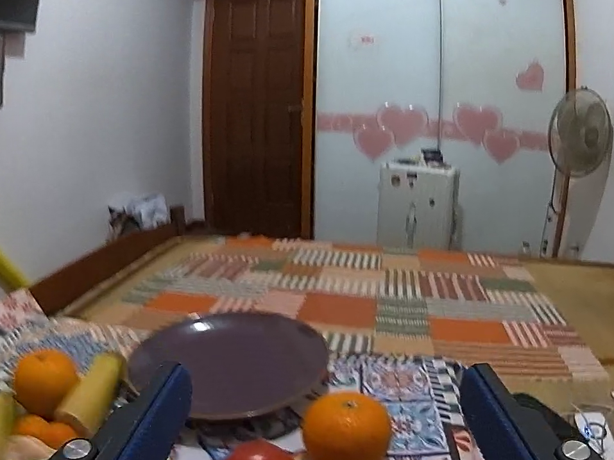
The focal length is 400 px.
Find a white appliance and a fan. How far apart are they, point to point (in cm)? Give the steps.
White appliance: pixel (418, 196), depth: about 182.1 cm
Fan: pixel (579, 127), depth: about 144.7 cm
Offset in the image plane: about 77.1 cm
Depth offset = 182.1 - 144.7 = 37.4 cm
Distance = sqrt(offset in the image plane^2 + depth offset^2) = sqrt(77.1^2 + 37.4^2) = 85.7 cm
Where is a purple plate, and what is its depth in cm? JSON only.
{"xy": [251, 364], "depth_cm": 38.2}
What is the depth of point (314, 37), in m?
1.98
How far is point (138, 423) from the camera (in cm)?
8.1
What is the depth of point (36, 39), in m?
1.16
